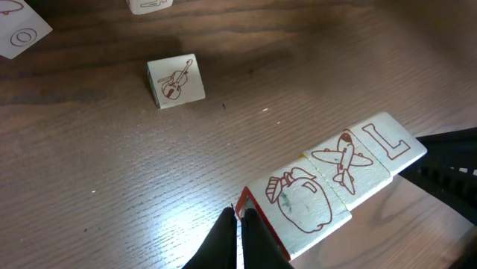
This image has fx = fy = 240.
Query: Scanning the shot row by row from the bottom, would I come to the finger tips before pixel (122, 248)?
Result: no
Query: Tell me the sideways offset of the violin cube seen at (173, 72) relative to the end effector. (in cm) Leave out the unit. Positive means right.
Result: -4.1
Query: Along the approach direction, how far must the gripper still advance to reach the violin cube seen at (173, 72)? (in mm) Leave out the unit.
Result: 83
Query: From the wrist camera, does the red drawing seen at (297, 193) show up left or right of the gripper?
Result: right
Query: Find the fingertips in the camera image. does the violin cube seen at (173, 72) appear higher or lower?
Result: higher
